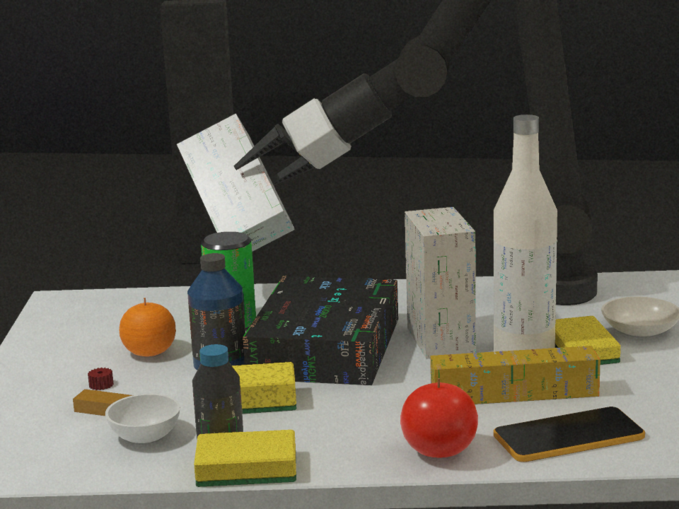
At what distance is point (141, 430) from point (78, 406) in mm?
140

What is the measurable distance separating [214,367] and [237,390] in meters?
0.04

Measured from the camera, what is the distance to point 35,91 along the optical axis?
5147 mm

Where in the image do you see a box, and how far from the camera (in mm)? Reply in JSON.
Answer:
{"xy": [325, 328], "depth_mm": 1624}

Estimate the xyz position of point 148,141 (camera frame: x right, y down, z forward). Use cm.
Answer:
(-73.1, -43.5, 513.0)

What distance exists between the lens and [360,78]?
180.2cm

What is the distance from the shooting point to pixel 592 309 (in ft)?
5.91

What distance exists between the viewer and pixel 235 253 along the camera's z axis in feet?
5.69

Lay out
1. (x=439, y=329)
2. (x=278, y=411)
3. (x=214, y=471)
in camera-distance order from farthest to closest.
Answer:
(x=439, y=329) > (x=278, y=411) > (x=214, y=471)

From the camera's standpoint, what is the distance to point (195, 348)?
5.419 feet

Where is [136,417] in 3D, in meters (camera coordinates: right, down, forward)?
(-0.230, 0.185, 1.521)

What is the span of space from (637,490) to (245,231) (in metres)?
0.66

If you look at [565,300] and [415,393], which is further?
[565,300]

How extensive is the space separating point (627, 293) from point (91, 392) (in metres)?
0.75

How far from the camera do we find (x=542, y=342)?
1.64 meters

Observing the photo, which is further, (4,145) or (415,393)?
(4,145)

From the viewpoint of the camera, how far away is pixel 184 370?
1.66 m

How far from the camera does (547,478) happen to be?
54.09 inches
